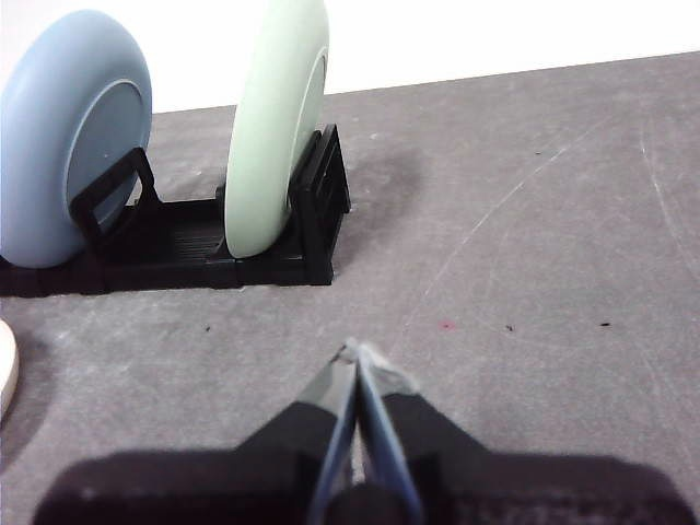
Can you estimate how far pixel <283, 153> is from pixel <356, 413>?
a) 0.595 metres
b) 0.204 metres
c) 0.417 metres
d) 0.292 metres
b

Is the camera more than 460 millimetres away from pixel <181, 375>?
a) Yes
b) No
b

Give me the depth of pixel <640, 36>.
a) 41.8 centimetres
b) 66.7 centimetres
b

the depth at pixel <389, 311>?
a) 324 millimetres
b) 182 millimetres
a

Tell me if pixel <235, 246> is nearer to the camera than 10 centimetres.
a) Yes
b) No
b

